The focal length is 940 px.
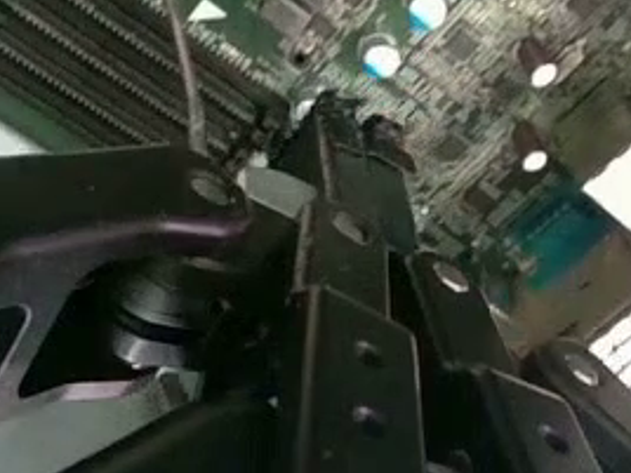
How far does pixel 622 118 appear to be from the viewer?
20.5 centimetres

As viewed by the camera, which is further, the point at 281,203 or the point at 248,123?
the point at 248,123

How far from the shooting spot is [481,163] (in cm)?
23.0

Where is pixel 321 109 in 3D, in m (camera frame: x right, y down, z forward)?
(0.001, -0.021, 0.157)

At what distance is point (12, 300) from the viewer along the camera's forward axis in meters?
0.087

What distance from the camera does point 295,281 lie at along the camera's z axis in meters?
0.106

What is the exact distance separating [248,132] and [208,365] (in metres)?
0.114

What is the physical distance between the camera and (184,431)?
8.1 cm

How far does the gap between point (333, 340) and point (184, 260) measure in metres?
0.023

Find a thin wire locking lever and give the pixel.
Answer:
[177,38]

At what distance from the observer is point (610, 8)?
207 mm

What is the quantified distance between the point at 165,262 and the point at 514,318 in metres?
0.148

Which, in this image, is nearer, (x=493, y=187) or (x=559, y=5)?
(x=559, y=5)

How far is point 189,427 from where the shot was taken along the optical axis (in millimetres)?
82

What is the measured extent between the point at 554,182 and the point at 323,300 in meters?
0.147

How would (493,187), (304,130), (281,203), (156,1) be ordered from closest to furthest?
(281,203) → (304,130) → (156,1) → (493,187)

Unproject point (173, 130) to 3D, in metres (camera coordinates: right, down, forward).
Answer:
(-0.034, -0.025, 0.223)

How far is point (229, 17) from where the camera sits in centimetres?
20.8
